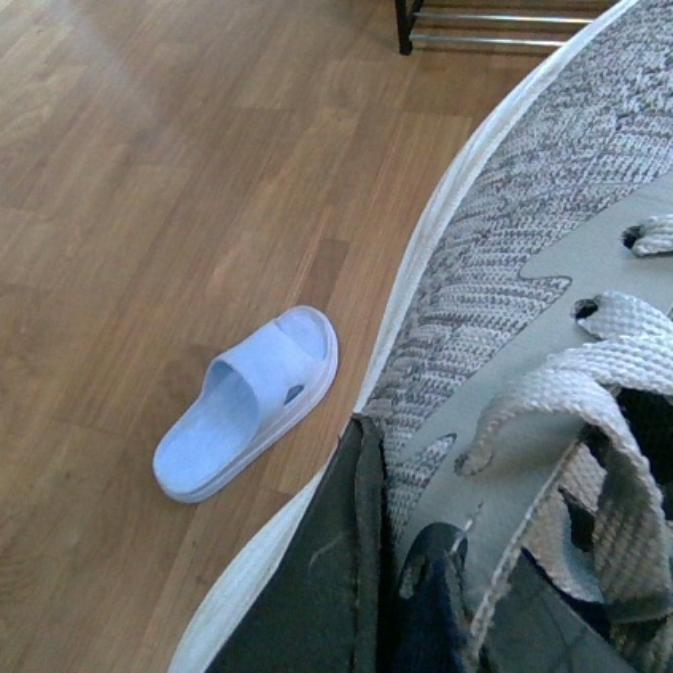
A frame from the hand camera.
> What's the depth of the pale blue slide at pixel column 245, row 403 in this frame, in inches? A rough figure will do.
24 in
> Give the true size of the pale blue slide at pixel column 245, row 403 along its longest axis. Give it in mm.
226 mm
